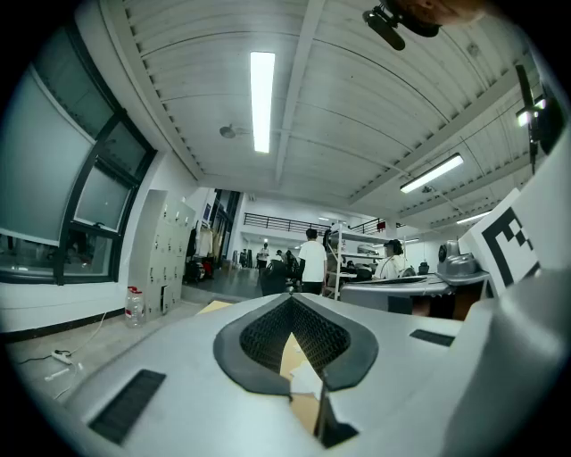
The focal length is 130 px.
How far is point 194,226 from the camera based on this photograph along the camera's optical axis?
112.47 inches

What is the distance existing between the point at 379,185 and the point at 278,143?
1949 mm

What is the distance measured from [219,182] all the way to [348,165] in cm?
273.9

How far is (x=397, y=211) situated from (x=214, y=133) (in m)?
4.898

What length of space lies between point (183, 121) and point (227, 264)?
4.677 m

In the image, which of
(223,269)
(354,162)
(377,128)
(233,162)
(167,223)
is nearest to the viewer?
(377,128)

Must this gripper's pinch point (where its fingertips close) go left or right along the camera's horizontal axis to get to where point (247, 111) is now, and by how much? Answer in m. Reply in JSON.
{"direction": "left", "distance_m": 0.529}

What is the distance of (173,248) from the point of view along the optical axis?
1.742m

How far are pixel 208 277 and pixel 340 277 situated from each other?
3.441 m

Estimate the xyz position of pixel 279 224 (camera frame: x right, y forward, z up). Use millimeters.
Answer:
(-374, 5255, 133)

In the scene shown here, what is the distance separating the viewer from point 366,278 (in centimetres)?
185.9

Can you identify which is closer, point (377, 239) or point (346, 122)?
point (346, 122)

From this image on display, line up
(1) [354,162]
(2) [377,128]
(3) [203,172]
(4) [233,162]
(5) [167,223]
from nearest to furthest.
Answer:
(2) [377,128]
(5) [167,223]
(1) [354,162]
(4) [233,162]
(3) [203,172]

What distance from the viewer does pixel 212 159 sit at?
2.298m

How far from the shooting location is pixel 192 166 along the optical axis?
2297mm

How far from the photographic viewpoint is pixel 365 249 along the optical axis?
272.2cm

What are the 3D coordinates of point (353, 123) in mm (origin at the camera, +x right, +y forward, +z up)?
(799, 1342, 1298)

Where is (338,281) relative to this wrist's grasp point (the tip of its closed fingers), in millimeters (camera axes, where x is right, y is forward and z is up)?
(883, 2169, -921)

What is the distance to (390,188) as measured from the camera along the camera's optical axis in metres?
2.481

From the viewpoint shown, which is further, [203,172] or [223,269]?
[223,269]

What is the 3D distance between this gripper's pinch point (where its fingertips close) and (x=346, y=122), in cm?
197.4

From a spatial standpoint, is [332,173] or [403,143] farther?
[332,173]

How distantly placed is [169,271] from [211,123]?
231.9 centimetres

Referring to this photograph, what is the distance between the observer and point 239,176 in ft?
9.348

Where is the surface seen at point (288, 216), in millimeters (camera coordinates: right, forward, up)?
(-27, 5380, 458)

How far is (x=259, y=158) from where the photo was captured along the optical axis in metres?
2.241

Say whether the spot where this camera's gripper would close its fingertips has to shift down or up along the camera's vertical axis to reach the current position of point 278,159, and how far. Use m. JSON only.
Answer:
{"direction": "up", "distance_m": 1.128}
